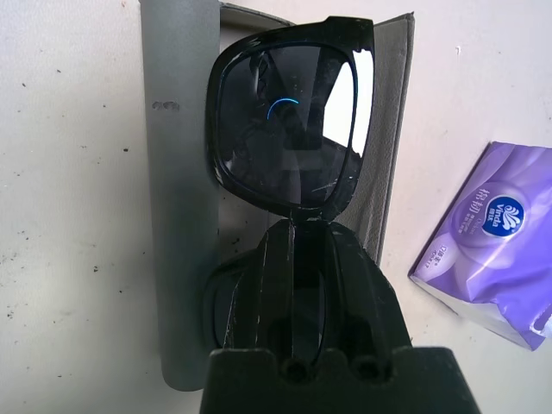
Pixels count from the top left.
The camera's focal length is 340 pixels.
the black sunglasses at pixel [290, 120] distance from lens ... 10.7 cm
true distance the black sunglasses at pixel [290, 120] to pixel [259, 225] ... 6.9 cm
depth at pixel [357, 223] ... 14.5 cm
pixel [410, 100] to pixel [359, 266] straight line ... 14.6 cm
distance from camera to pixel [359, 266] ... 9.3 cm
